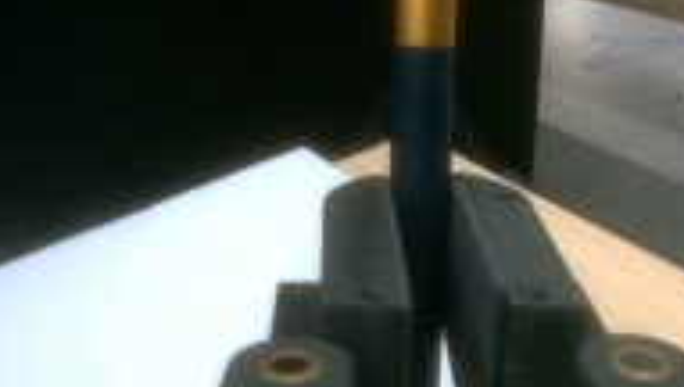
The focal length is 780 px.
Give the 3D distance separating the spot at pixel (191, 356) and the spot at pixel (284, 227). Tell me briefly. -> They're about 0.114m apart.
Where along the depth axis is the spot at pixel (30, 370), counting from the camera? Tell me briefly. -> Roughly 0.378m.
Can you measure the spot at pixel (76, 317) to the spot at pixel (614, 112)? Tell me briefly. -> 1.736m or so.
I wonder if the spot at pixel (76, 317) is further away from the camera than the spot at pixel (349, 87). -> no
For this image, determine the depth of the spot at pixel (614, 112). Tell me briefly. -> It's 1.922m away.
